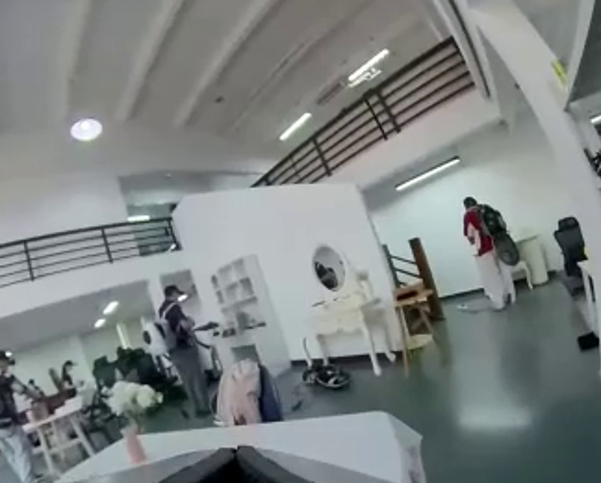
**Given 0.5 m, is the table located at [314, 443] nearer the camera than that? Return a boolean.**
false

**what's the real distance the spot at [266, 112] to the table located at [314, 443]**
8.55 m

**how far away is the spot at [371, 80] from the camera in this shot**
7.54 m

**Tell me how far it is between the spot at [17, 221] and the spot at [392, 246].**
7.42 m

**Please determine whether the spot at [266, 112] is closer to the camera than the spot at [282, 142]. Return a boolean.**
true

